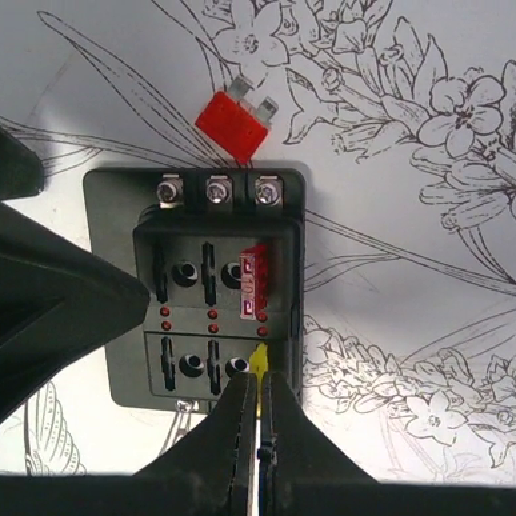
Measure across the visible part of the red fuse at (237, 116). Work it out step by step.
Actual span ≈ 1.9 cm
Endpoints: (214, 97), (264, 139)
Span in the image = sqrt((264 - 214)^2 + (139 - 97)^2) = 65 px
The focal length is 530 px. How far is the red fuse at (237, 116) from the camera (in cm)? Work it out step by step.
Depth = focal length * actual span / span in the image = 530 * 1.9 / 65 = 15.5 cm
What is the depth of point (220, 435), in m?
0.096
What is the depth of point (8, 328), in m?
0.106
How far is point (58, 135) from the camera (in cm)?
16.6
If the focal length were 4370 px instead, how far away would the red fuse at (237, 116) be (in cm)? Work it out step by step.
Depth = focal length * actual span / span in the image = 4370 * 1.9 / 65 = 127.7 cm
